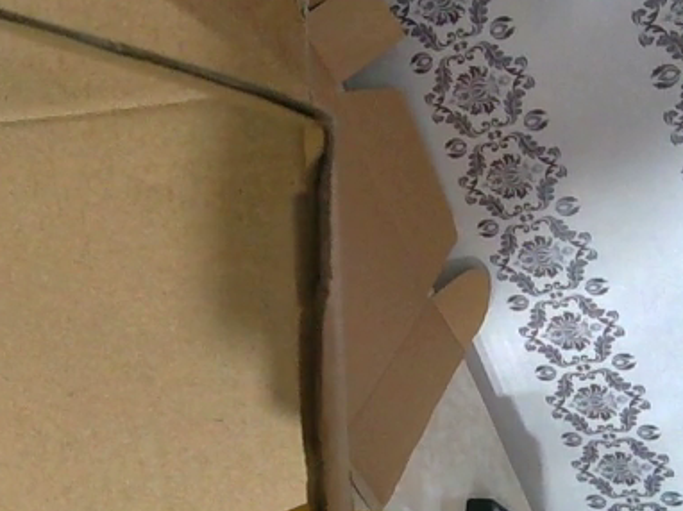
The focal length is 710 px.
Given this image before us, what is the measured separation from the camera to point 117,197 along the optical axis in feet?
0.397

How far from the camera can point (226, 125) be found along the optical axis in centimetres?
11.0

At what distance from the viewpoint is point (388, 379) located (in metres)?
0.421

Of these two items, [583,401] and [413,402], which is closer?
[413,402]

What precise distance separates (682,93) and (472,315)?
19.1 centimetres

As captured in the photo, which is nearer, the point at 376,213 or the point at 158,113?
the point at 158,113

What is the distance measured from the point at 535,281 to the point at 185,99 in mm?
412

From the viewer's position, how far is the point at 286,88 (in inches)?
4.10

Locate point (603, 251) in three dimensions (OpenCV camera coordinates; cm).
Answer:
(16.9, -0.3, 45.7)

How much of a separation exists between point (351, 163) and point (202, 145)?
0.321m

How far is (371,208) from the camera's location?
17.29 inches

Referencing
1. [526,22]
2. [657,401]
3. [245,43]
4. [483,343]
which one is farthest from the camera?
[483,343]

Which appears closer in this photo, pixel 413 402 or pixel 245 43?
pixel 245 43

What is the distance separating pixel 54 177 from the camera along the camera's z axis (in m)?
0.124

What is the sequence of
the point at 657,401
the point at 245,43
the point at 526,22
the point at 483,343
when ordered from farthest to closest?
the point at 483,343 > the point at 657,401 > the point at 526,22 > the point at 245,43

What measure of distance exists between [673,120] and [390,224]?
175mm

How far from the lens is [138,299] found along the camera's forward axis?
0.407ft

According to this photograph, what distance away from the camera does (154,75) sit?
11.0 cm

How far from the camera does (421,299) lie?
0.469 m

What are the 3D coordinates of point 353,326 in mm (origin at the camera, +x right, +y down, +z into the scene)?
(7, 41, 404)

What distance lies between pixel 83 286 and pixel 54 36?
43mm

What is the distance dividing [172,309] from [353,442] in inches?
10.78

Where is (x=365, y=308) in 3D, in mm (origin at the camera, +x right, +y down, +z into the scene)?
(14, 31, 418)
